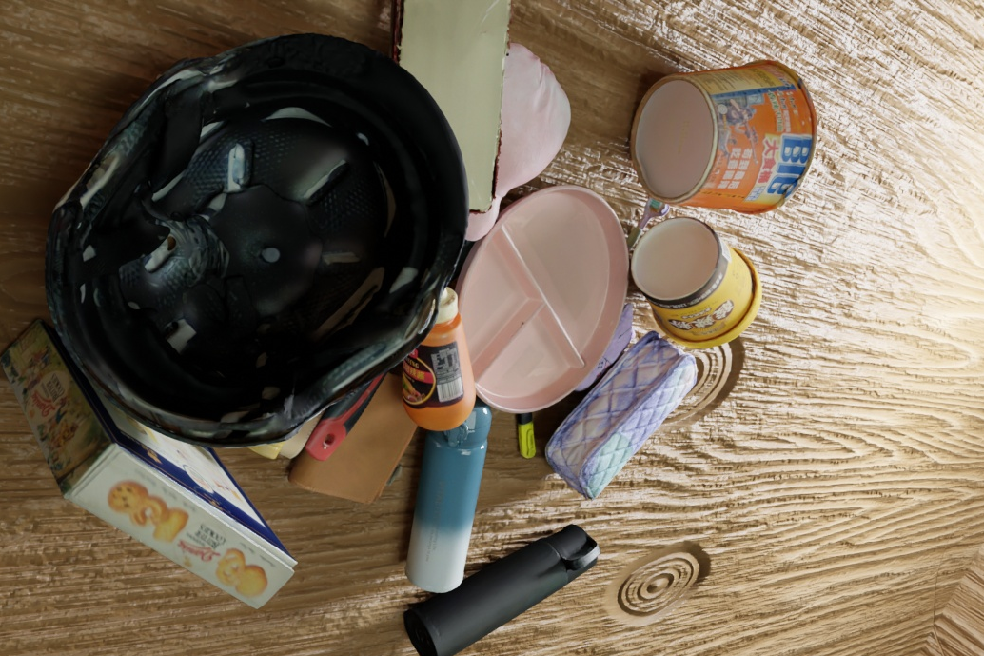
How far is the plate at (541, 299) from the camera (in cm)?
85.3
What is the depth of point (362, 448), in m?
0.801
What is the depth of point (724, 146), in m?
0.787
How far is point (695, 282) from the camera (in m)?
0.864
